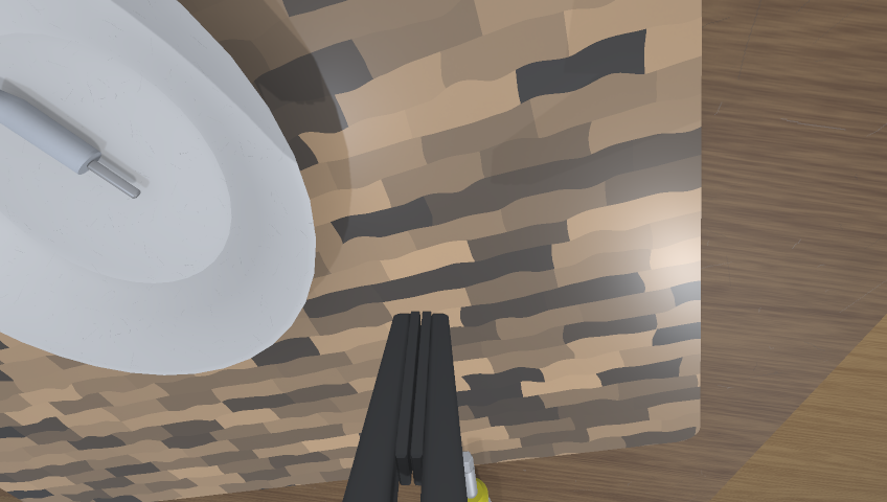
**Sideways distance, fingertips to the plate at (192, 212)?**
Left by 9.5 cm.

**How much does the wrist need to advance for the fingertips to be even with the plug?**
5.5 cm.

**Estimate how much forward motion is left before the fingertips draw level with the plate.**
6.1 cm.

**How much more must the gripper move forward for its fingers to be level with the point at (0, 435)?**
6.6 cm.

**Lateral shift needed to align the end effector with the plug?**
Left by 12.8 cm.

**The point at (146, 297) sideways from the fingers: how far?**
Left by 13.0 cm.

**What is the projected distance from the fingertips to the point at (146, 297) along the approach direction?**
5.8 cm.

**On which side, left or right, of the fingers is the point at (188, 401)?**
Left.

